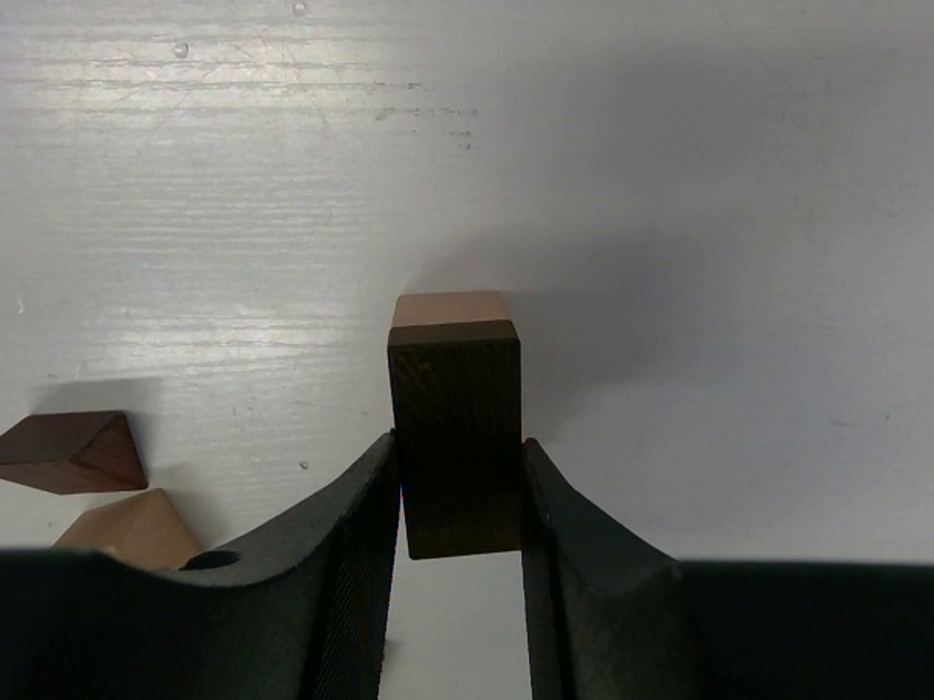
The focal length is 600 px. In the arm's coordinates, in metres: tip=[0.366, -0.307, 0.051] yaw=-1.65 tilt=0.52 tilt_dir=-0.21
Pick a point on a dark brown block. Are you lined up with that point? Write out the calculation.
Dark brown block: at (75, 452)
Going straight down, the gripper lands at: (460, 443)
Gap right in the image ≈ -0.105 m
Gap up in the image ≈ -0.009 m
Image right, in the arm's axes = (cos(yaw), sin(yaw)) = (cos(-1.65), sin(-1.65)) = (-0.079, -0.997)
Image up, in the arm's axes = (-sin(yaw), cos(yaw)) = (0.997, -0.079)
Move = gap right × image right + gap up × image up = -0.105 × (-0.079, -0.997) + (-0.009) × (0.997, -0.079) = (-0.001, 0.105) m
Goal = tip + move = (0.366, -0.307) + (-0.001, 0.105) = (0.365, -0.202) m
Distance to move = √((-0.001)² + 0.105²) = 0.105 m
Lined up (within 0.02 m)? 0.105 ≥ 0.02, so no
